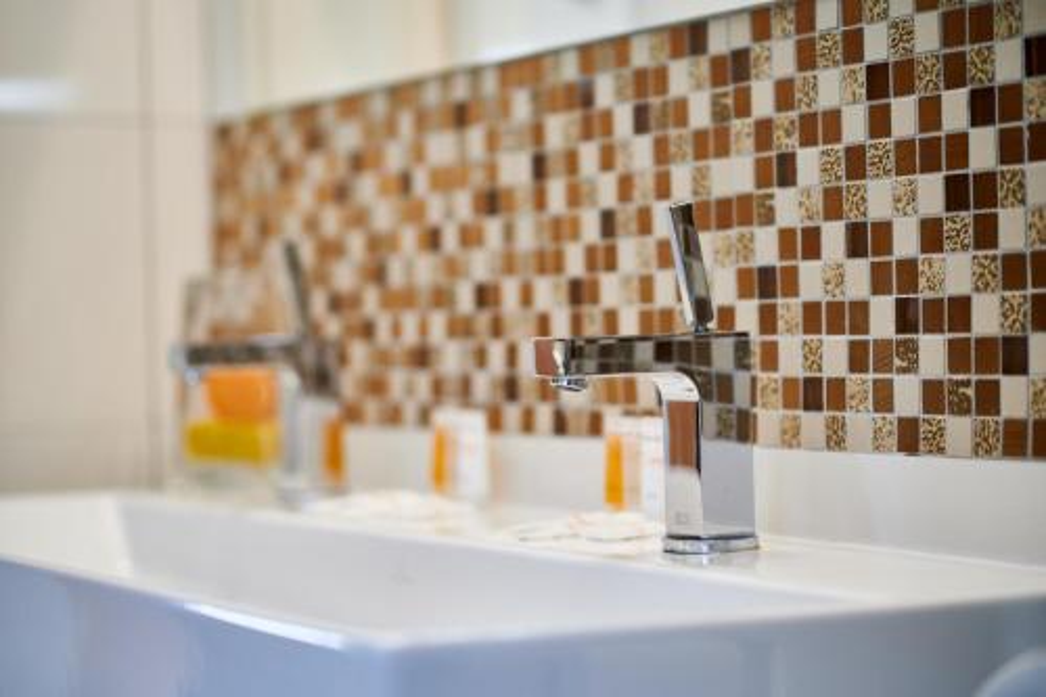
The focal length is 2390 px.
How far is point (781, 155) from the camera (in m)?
1.336
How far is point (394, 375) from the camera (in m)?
1.645
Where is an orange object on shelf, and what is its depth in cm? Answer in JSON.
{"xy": [243, 394], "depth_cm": 167.8}
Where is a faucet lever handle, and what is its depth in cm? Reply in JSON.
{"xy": [691, 268], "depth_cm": 125.4}
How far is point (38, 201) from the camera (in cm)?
176.2
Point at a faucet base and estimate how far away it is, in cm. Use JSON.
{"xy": [712, 545], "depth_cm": 125.1}
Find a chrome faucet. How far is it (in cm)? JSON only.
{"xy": [685, 407], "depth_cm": 125.8}
